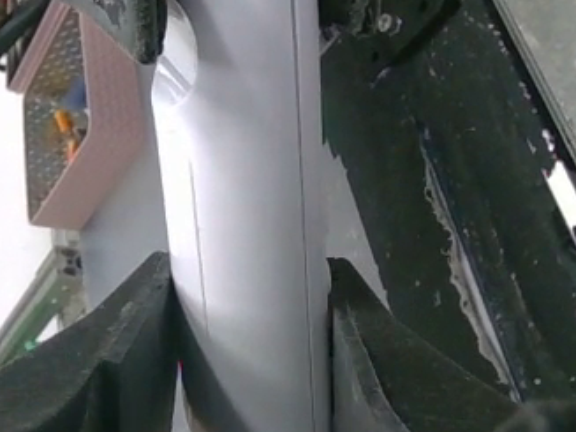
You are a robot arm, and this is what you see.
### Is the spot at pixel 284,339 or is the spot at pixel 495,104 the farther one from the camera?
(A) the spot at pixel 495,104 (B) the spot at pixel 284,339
(A)

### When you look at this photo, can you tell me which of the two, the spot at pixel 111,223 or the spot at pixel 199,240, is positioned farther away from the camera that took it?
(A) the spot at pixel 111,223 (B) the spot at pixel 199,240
(A)

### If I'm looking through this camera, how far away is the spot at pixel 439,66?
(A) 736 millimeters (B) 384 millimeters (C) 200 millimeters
(B)

